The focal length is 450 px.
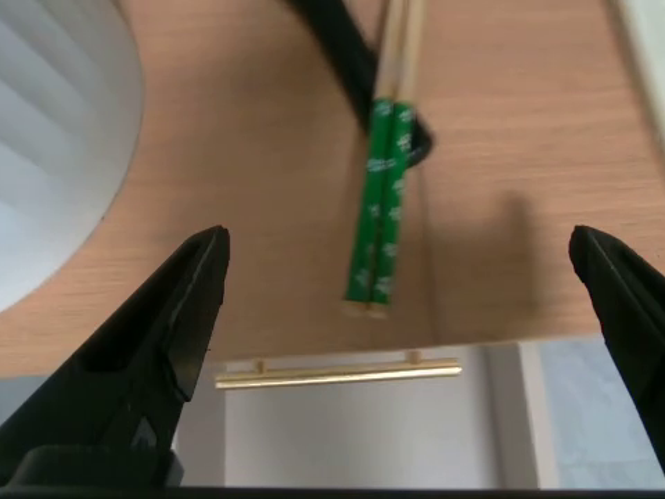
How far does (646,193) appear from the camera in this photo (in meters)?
0.148

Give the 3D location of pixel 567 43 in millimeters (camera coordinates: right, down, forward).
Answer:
(90, -79, 165)

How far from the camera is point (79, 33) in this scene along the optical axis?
0.171 meters

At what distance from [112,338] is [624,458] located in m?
0.997

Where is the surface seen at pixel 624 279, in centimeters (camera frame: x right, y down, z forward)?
(6.6, 0.7, 9.7)

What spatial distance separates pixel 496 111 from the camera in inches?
6.45

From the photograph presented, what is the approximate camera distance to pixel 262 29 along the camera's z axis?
7.28 inches

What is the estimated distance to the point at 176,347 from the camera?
0.300 feet

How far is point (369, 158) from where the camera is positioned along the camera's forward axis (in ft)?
0.532

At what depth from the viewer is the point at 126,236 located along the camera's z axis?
0.169 meters

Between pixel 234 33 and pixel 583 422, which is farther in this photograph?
pixel 583 422

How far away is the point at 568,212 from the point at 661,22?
84 mm

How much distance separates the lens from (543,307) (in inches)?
5.85

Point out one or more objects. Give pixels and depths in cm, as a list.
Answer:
- black-handled utensil (342,56): 17.5 cm

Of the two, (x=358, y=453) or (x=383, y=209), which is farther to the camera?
(x=358, y=453)

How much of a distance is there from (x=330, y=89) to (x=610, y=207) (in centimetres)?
11.1

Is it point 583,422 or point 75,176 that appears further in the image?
point 583,422

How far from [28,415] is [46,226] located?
4.70 inches
